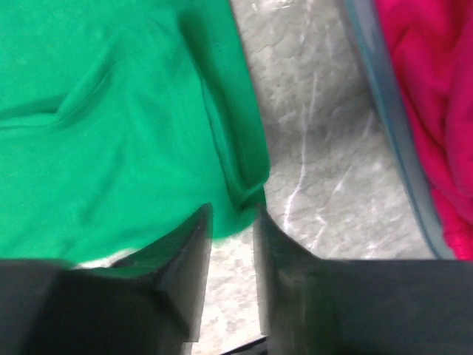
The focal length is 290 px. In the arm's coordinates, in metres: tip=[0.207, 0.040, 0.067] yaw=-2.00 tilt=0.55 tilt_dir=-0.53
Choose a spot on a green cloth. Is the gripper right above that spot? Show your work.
Green cloth: pixel (131, 127)
Spot straight below the gripper: (230, 175)
Gap right in the image ≈ -0.063 m
Gap up in the image ≈ 0.035 m
Image right, in the arm's axes = (cos(yaw), sin(yaw)) = (cos(-2.00), sin(-2.00)) = (-0.416, -0.909)
Image up, in the arm's axes = (-sin(yaw), cos(yaw)) = (0.909, -0.416)
Move = gap right * image right + gap up * image up = -0.063 * (-0.416, -0.909) + 0.035 * (0.909, -0.416) = (0.058, 0.043) m
Target = tip + move = (0.207, 0.040) + (0.058, 0.043) = (0.265, 0.083) m
Distance to move = sqrt(0.058^2 + 0.043^2) = 0.072 m
Lined up (within 0.02 m)? 0.072 >= 0.02, so no
